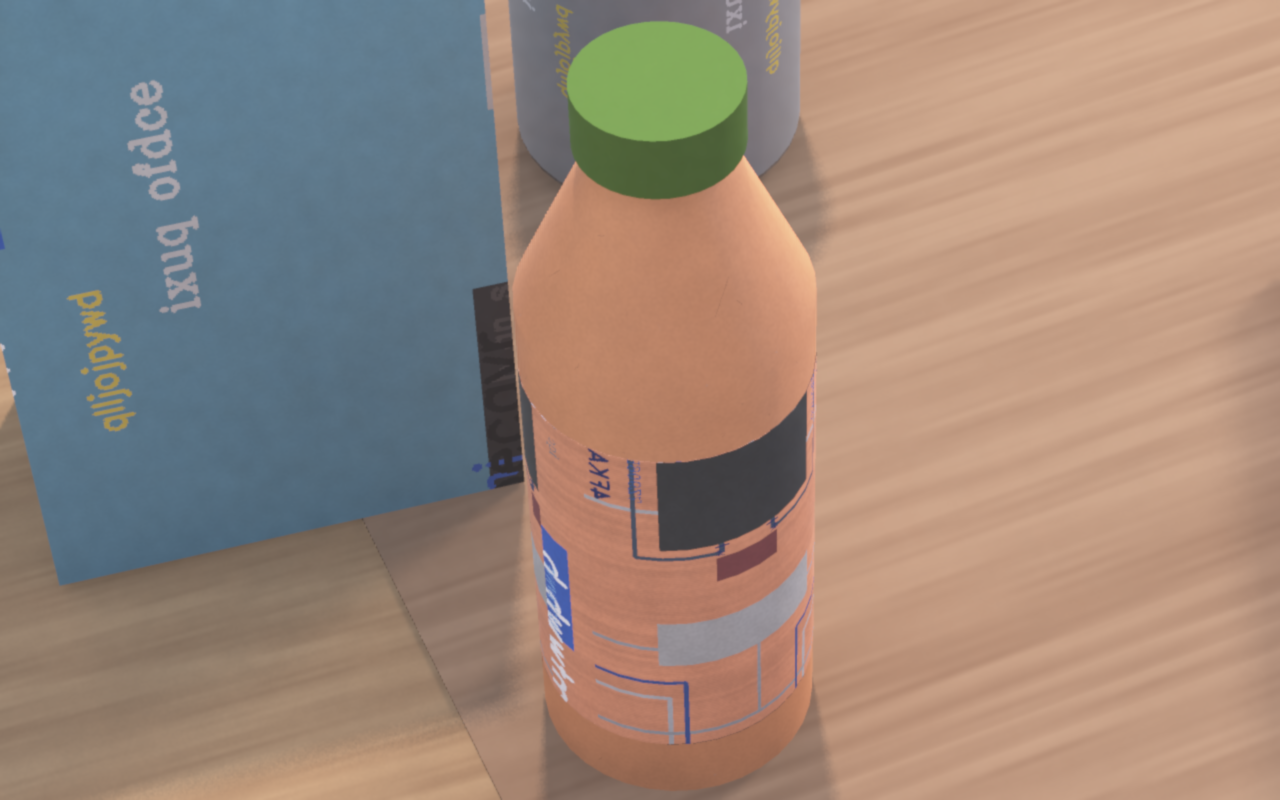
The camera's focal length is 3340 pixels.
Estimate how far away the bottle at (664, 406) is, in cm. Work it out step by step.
Real size: about 5.3 cm
Endpoints: (521, 406), (815, 406)
Apparent size = 815 - 521 = 294 px
Depth = focal length * real size / apparent size = 3340 * 5.3 / 294 = 60.2 cm
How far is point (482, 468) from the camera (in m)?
0.702
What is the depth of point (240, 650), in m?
0.681
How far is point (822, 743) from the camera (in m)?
0.660
